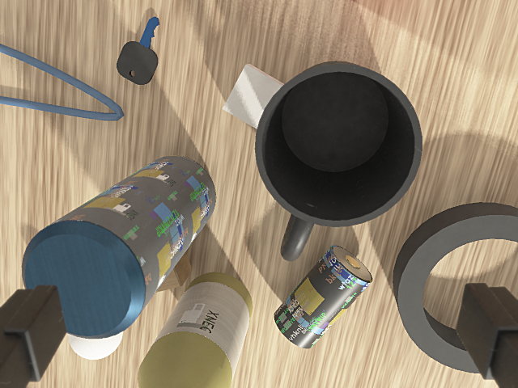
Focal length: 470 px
(1) distance camera the key near column 139, row 56
Measure in cm. Leave out the unit.
Solution: 29.0
(2) camera to the mug near column 337, row 148 distance pls
Measure in cm. Leave out the unit.
Solution: 28.8
(3) Which of the two, the block near column 251, row 94 or the can near column 120, row 245, is further from the camera?
Solution: block
(4) In this photo, does the bottle near column 200, row 336 lie less than 20 centimetres from the point the shot was taken from?
Solution: Nope
(5) What is the Euclidean distance between the point at column 387, row 59 and the can near column 120, row 245 in cm? Leave out the unit.
Solution: 18.5
(6) depth of the point at column 462, row 163
Measure in cm. Leave out the unit.
Solution: 28.4
(7) Say the depth of the point at column 208, row 69. Measure in cm. Leave out the unit.
Solution: 29.0
